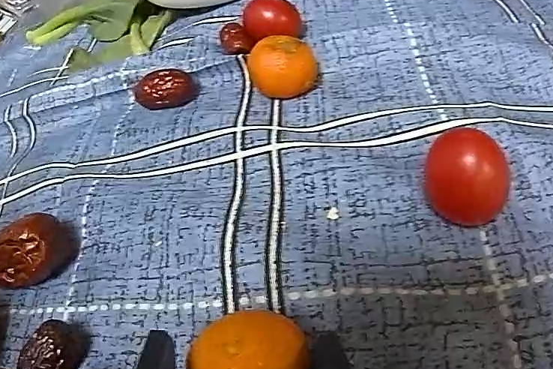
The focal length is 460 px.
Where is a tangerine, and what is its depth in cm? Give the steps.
Location: (281, 64)
Edge pixels: (250, 77), (315, 55)
Size in the image = sqrt((315 - 250)^2 + (77 - 55)^2) = 69 px
True size ≈ 3.2 cm
Distance = focal length * true size / size in the image = 460 * 3.2 / 69 = 21.3 cm
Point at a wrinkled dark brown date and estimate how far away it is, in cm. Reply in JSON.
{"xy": [31, 247], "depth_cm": 17.5}
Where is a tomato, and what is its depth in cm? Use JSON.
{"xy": [468, 179], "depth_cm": 12.7}
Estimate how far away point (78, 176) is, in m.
0.222
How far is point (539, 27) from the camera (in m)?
0.192
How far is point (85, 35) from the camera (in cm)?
35.3
